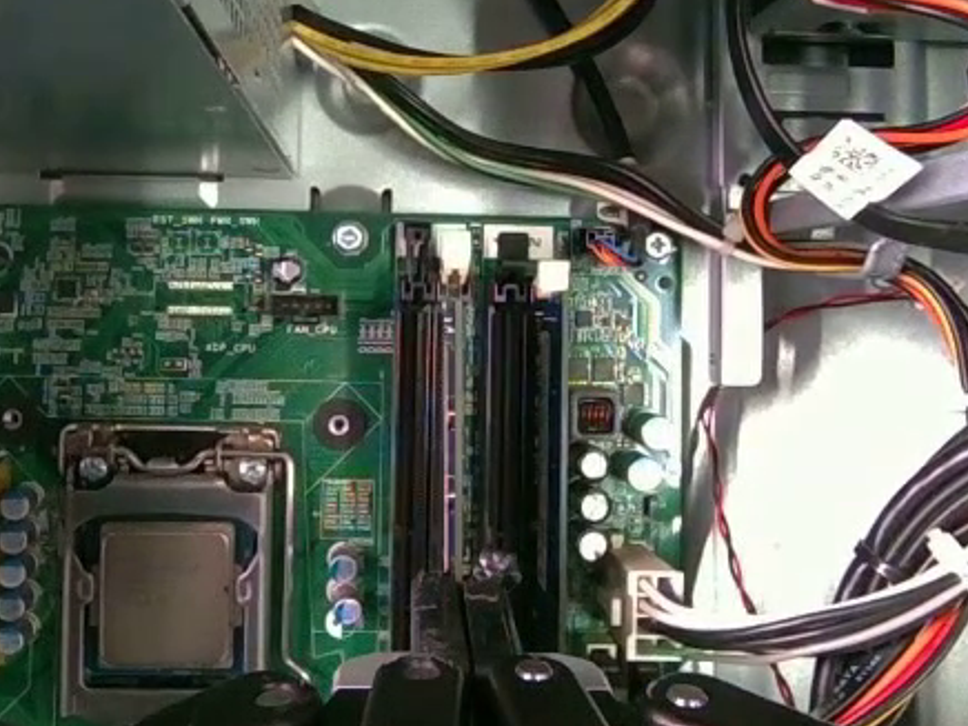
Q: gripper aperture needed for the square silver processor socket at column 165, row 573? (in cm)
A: 3.0 cm.
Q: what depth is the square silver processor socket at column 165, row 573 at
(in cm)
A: 19.6 cm.
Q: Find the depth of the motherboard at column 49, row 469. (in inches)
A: 7.9 in.
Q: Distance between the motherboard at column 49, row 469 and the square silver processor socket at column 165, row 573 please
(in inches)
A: 1.4 in.
